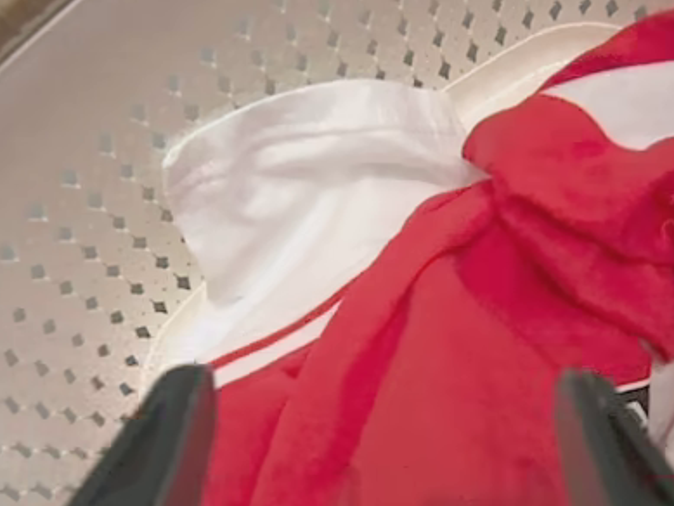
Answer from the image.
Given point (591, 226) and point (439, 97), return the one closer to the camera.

point (591, 226)

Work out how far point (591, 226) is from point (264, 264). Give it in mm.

116 mm

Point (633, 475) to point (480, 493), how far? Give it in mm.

146 mm

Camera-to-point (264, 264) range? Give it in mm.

309 mm

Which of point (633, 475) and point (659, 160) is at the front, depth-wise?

point (633, 475)

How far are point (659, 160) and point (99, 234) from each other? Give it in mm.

169 mm

